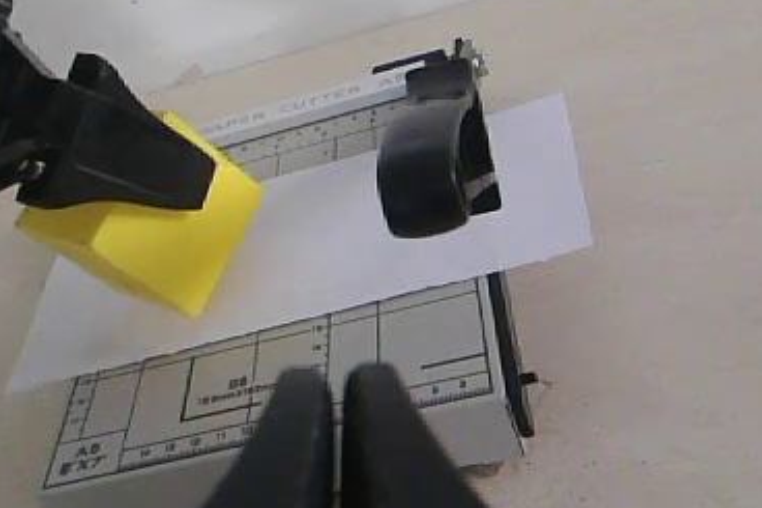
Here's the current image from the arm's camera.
**Question:** what's the side-to-side gap from the fingers to the paper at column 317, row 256
Answer in mm.
**Answer:** 6 millimeters left

**Question:** What is the projected distance from the fingertips to the paper along the approach direction in mm?
**Answer:** 292 millimeters

